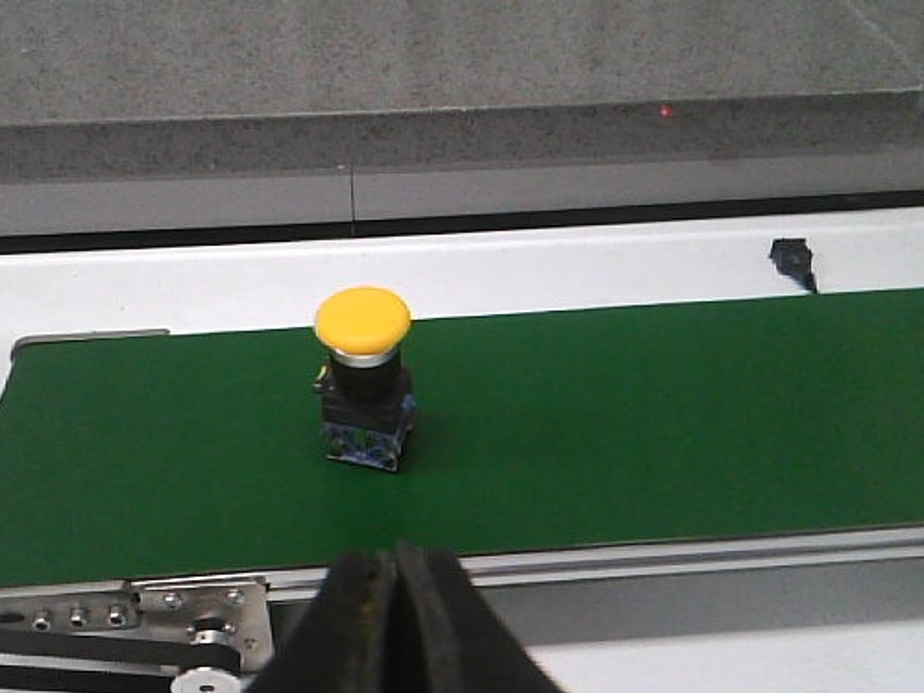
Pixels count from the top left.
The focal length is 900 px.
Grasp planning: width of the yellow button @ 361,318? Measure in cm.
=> Looks like 3.6 centimeters.
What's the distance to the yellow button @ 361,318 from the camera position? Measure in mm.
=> The camera is 354 millimeters from the yellow button @ 361,318.
